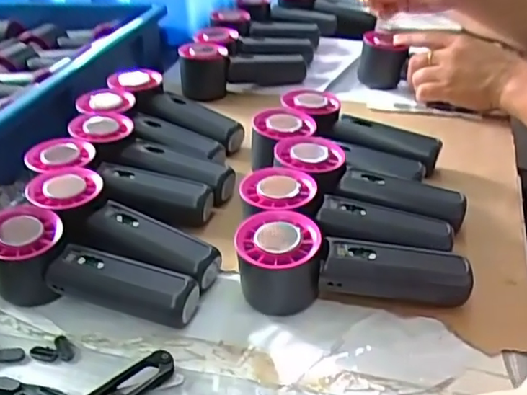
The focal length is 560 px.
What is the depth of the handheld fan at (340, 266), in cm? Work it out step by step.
Edges: (238, 273), (467, 260)
True size: about 15.9 cm
Apparent size = sqrt((467 - 238)^2 + (273 - 260)^2) = 229 px
Depth = focal length * true size / apparent size = 560 * 15.9 / 229 = 38.9 cm
